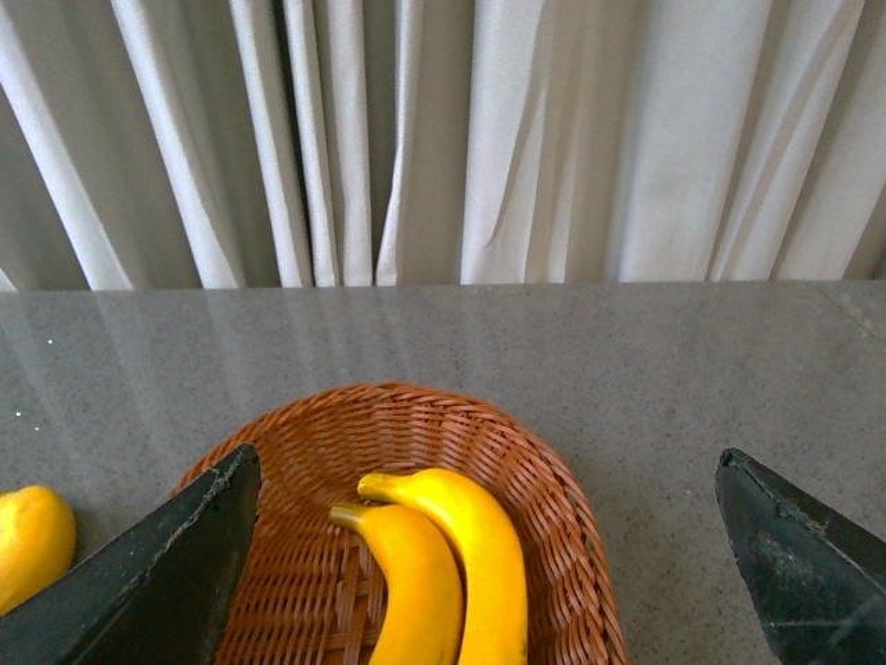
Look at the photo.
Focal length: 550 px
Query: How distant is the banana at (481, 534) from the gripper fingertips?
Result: Close to 8.5 inches.
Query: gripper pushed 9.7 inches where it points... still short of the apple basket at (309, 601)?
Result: No
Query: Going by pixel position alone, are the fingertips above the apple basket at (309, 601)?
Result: Yes.
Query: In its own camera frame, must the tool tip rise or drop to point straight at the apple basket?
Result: The answer is down.
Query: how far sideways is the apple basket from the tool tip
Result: About 3.3 inches left, I think.
